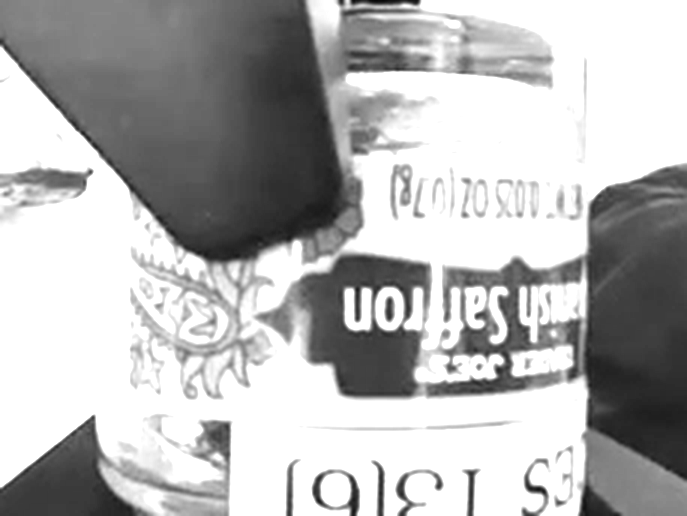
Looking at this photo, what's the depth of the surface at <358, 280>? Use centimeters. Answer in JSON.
{"value_cm": 7.2}

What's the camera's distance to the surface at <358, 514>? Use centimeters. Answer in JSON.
{"value_cm": 7.3}

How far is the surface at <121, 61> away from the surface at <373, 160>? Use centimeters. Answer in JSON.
{"value_cm": 2.0}

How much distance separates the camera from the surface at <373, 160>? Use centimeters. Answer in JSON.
{"value_cm": 7.1}

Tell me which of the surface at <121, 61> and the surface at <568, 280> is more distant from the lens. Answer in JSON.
{"value": "surface at <568, 280>"}

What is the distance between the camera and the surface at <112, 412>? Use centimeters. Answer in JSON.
{"value_cm": 7.9}

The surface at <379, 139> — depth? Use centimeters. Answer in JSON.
{"value_cm": 7.1}

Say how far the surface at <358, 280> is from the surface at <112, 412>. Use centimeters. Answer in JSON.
{"value_cm": 2.4}

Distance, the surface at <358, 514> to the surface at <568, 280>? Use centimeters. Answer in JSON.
{"value_cm": 2.5}

